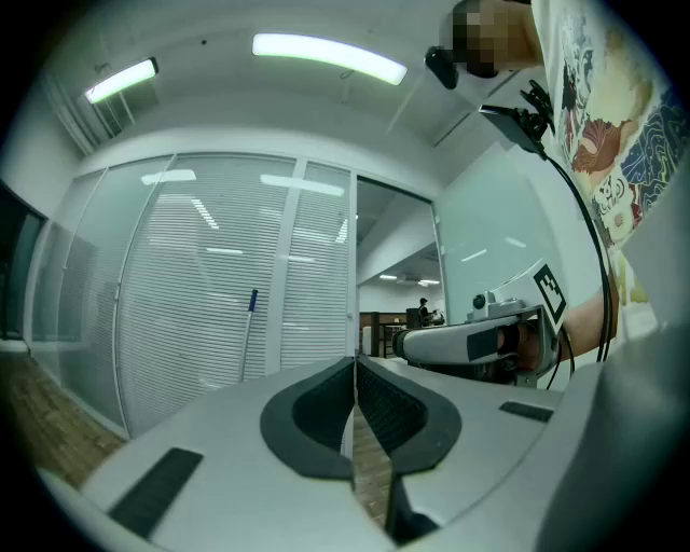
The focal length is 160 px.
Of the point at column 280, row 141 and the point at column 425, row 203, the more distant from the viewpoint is the point at column 425, row 203.
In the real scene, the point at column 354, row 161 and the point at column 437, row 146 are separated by one hundred seventy-seven centimetres, point to point.
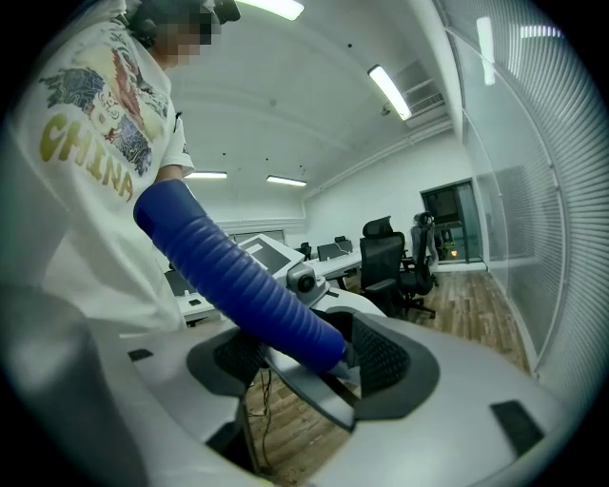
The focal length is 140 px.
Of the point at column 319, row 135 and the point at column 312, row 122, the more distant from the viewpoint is the point at column 319, row 135.
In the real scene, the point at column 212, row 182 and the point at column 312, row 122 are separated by three hundred sixteen centimetres, point to point.
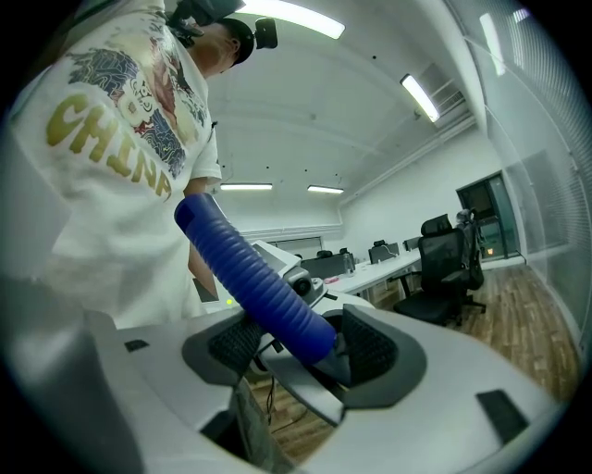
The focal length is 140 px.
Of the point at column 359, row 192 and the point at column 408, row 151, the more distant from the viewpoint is the point at column 359, row 192.
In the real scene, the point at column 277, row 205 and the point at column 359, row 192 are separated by two hundred eighty-four centimetres, point to point.
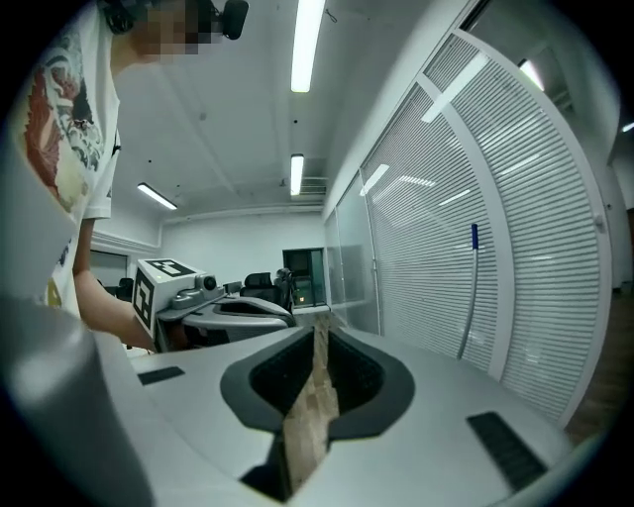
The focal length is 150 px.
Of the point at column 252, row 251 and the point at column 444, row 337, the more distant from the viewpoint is the point at column 252, row 251.
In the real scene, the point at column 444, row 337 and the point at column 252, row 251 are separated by four hundred thirty-three centimetres, point to point.
